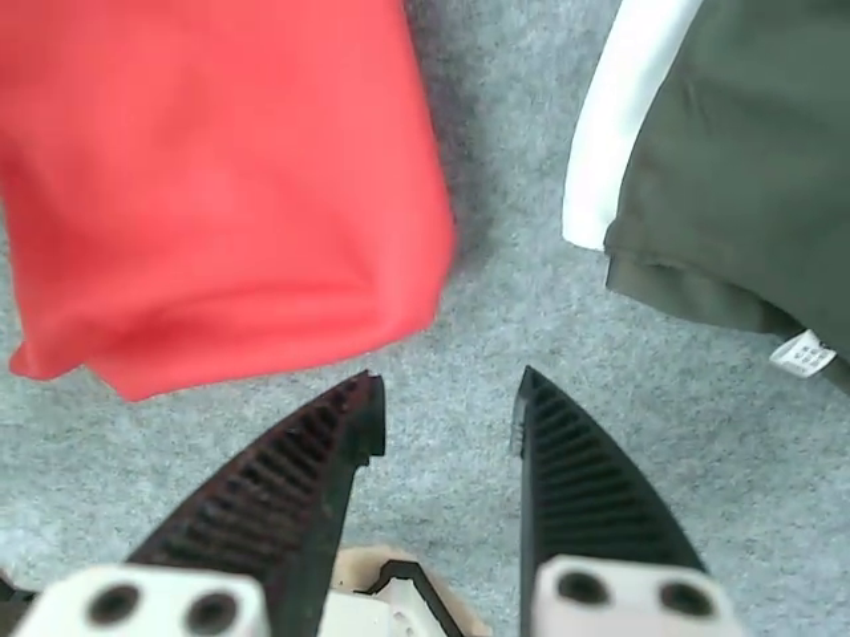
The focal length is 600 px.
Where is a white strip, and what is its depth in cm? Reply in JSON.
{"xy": [616, 120], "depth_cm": 16.7}
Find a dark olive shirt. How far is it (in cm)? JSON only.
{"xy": [744, 159], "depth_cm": 15.2}
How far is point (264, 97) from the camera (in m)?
0.184
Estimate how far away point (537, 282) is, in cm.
20.6
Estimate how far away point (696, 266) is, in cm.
15.5
